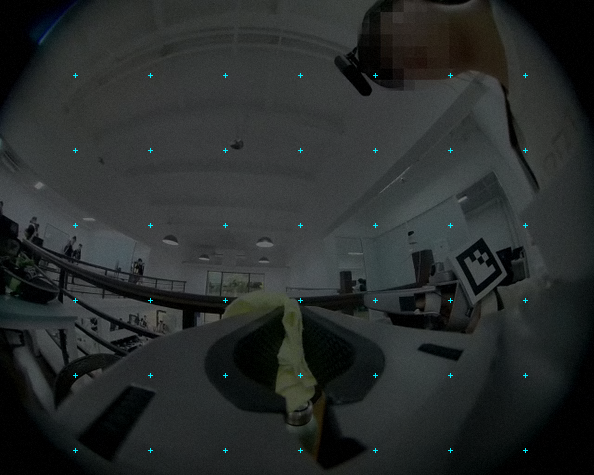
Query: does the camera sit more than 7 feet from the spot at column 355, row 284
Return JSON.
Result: {"result": true}
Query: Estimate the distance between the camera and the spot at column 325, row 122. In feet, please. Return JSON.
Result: {"result_ft": 6.9}
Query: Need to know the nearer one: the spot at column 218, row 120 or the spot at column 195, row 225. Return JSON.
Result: {"result": "spot at column 218, row 120"}
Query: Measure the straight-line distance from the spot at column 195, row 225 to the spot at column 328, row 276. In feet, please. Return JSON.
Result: {"result_ft": 16.4}
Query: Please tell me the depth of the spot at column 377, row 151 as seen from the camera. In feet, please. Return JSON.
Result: {"result_ft": 4.8}
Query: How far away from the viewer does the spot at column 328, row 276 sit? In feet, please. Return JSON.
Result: {"result_ft": 11.0}
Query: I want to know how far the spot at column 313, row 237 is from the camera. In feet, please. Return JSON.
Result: {"result_ft": 12.4}
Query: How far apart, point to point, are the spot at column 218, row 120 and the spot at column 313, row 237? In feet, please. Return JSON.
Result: {"result_ft": 11.2}
